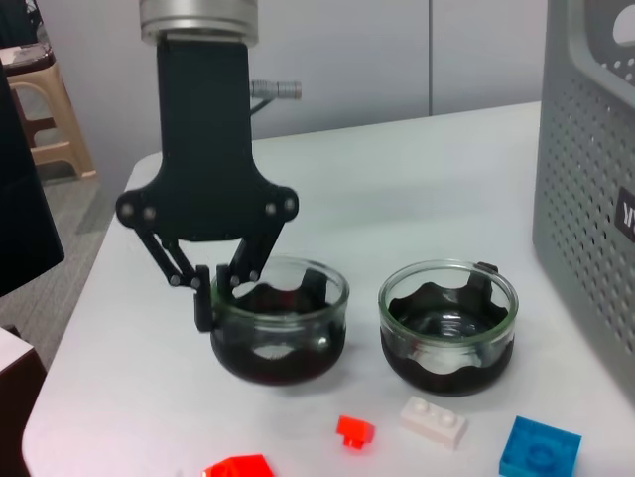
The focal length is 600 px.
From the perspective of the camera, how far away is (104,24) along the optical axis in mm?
601

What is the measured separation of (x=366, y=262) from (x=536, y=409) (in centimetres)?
16.6

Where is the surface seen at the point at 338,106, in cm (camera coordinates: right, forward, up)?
(1.7, 66.1, 14.8)

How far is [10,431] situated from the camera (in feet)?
2.370

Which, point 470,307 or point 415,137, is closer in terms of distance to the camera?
point 470,307

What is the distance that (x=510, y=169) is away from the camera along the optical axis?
1.752 feet

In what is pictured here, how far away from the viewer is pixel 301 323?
294mm

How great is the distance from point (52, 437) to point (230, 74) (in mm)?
234

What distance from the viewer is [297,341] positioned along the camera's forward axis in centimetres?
29.6

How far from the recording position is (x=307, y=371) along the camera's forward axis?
0.998ft

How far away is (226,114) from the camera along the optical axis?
252mm

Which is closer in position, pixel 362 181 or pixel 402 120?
pixel 362 181

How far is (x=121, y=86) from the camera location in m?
0.637

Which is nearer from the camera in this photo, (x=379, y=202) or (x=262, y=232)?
(x=262, y=232)

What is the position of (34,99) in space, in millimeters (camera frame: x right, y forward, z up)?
(-1126, 2364, 552)

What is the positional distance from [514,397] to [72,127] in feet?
6.923

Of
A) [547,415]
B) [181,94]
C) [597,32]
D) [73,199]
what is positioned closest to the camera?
[181,94]

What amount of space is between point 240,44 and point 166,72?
3.2 cm

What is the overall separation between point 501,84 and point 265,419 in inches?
18.74

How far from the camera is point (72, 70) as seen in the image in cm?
62.5

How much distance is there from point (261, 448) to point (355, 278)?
149mm

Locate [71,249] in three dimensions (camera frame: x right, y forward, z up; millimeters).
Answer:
(-770, 1853, -25)

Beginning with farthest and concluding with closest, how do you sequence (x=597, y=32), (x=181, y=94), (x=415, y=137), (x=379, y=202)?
1. (x=415, y=137)
2. (x=379, y=202)
3. (x=597, y=32)
4. (x=181, y=94)
